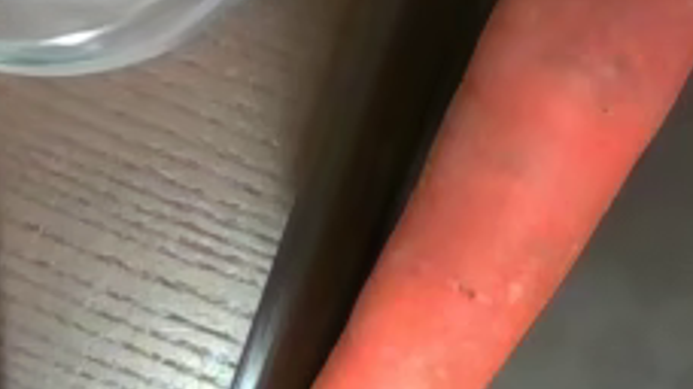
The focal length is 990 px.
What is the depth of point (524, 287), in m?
0.147
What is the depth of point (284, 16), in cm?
16.7
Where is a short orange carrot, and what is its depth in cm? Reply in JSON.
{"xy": [600, 22], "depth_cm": 13.5}
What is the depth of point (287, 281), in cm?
17.7
